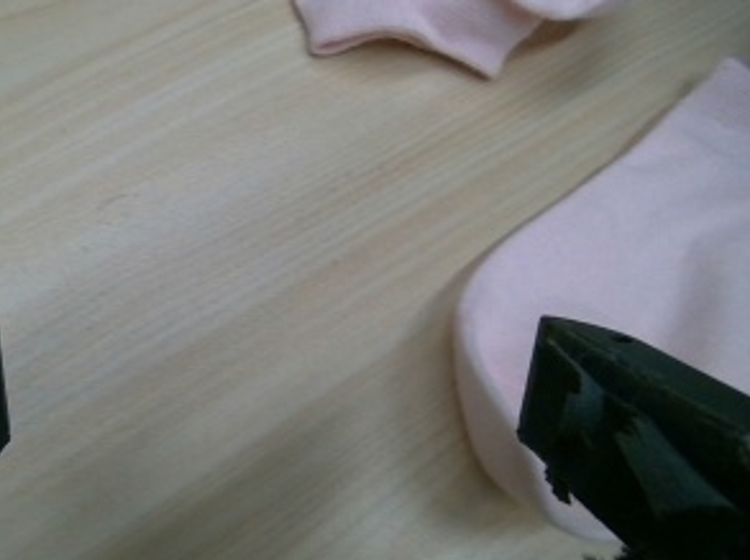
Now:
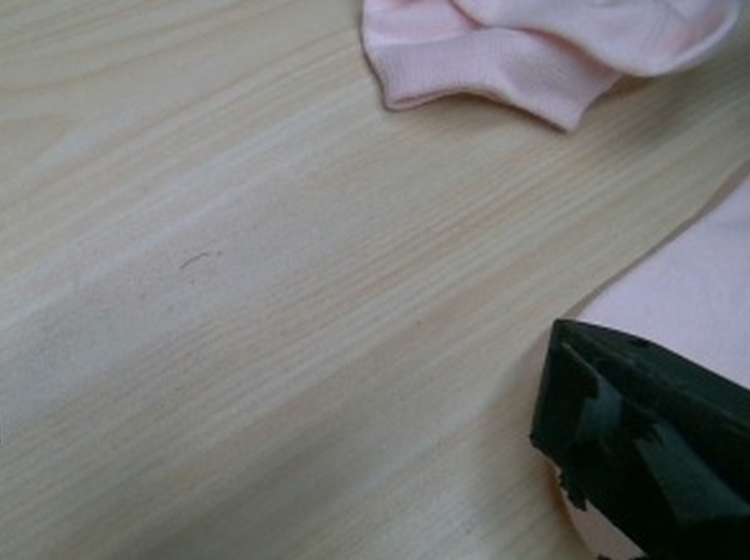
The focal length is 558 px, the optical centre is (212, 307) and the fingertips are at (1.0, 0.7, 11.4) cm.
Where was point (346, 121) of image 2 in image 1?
[271, 66]
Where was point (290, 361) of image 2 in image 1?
[205, 299]
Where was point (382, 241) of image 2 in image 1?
[302, 183]
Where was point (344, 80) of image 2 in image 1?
[269, 26]
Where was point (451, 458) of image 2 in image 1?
[363, 394]
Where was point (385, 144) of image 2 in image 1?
[308, 89]
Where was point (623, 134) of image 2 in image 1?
[544, 82]
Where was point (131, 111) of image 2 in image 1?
[51, 54]
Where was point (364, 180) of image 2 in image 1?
[286, 124]
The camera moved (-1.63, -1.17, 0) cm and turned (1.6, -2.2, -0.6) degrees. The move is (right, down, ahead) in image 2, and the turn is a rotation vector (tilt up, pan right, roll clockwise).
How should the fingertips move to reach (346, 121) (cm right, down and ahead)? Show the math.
Match in image 1: (271, 66)
Lens distortion: small
With the camera's turn undone = (271, 66) rotated by (-1.6, 2.2, 0.6) degrees = (294, 84)
Shift in x = 294 - 346 = -52 px
Pixels from centre = 294 - 212 = 82 px
Depth = (focal length · move right - pixels from centre · move ahead) / shift = (558 · (-1.63) - 82 · 0) / (-52) = (-909.54 - 0) / (-52) = -909.54 / (-52) = 17.5 cm
Right of the camera = (x - centre x) · depth / focal length = (346 - 212) · 17.5 / 558 = 4.2 cm
Down from the camera = (y - centre y) · depth / focal length = (121 - 307) · 17.5 / 558 = -5.8 cm
Offset = (right, down, depth) - fingertips = (4.2, -5.8, 17.5) - (1.0, 0.7, 11.4) = (3.2, -6.5, 6.1) cm
Would the fingertips close on that exact spot? no
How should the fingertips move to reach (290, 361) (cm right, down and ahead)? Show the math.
Match in image 1: (205, 299)
Lens distortion: small
With the camera's turn undone = (205, 299) rotated by (-1.6, 2.2, 0.6) degrees = (226, 315)
Shift in x = 226 - 290 = -64 px
Pixels from centre = 226 - 212 = 14 px
Depth = (focal length · move right - pixels from centre · move ahead) / shift = (558 · (-1.63) - 14 · 0) / (-64) = (-909.54 - 0) / (-64) = -909.54 / (-64) = 14.2 cm
Right of the camera = (x - centre x) · depth / focal length = (290 - 212) · 14.2 / 558 = 2.0 cm
Down from the camera = (y - centre y) · depth / focal length = (361 - 307) · 14.2 / 558 = 1.4 cm
Offset = (right, down, depth) - fingertips = (2.0, 1.4, 14.2) - (1.0, 0.7, 11.4) = (1.0, 0.7, 2.8) cm
Would the fingertips close on that exact spot? no
